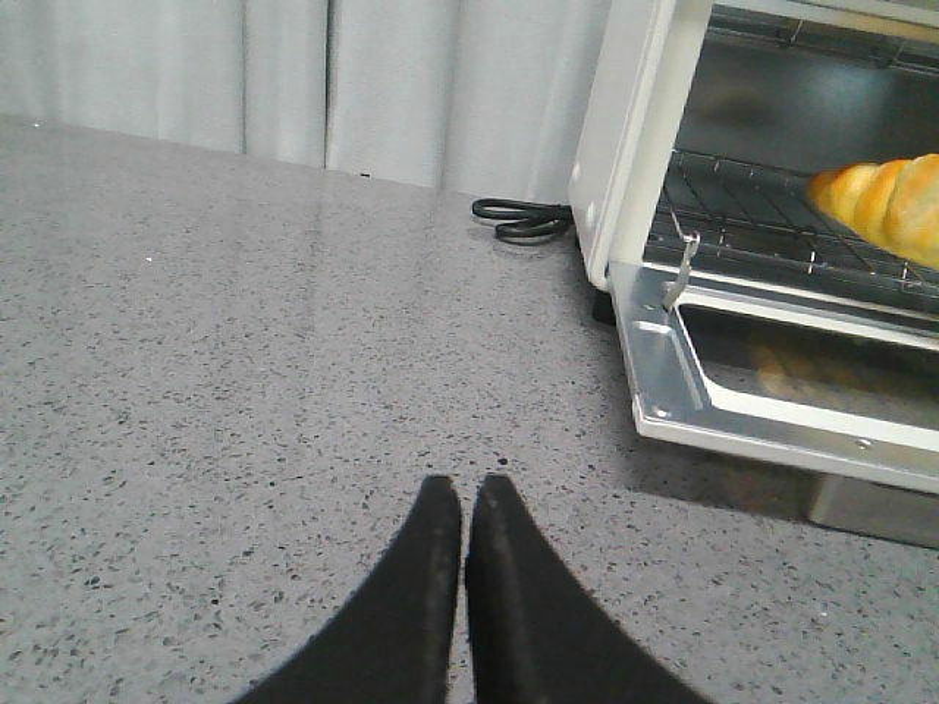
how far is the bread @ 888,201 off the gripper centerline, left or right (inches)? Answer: 8.4in to the right.
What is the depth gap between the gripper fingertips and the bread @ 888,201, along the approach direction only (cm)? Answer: 26.5cm.
